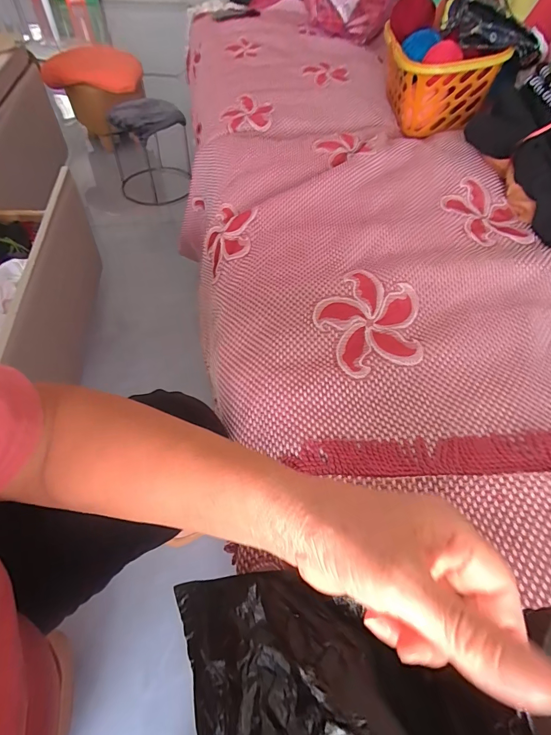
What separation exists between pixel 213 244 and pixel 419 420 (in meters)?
0.43

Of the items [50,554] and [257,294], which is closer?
[50,554]

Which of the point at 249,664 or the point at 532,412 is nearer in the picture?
the point at 249,664

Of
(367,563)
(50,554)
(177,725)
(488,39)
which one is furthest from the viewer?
(488,39)

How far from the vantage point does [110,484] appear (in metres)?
0.24

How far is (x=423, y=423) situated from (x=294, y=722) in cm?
25.3

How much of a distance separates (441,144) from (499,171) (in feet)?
0.50

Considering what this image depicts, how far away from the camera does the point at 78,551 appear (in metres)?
0.32

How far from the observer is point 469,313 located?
434 millimetres

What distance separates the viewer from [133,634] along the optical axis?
1.984ft

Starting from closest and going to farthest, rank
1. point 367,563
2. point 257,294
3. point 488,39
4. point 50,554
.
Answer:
point 367,563, point 50,554, point 257,294, point 488,39

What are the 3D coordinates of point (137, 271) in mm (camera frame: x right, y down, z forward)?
(-488, -340, 1255)

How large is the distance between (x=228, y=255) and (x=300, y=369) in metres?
0.25

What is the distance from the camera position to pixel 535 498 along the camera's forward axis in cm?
30.2

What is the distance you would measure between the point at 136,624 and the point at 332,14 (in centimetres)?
170.6

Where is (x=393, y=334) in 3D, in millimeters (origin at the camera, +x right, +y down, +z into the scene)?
(138, -39, 419)

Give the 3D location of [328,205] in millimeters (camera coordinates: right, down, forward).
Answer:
(83, -255, 561)

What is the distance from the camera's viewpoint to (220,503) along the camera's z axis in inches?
8.24

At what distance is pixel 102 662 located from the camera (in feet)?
1.90

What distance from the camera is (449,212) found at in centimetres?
55.2

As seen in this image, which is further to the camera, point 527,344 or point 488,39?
point 488,39

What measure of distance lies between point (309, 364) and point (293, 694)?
0.917 ft

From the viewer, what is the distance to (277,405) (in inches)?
15.12
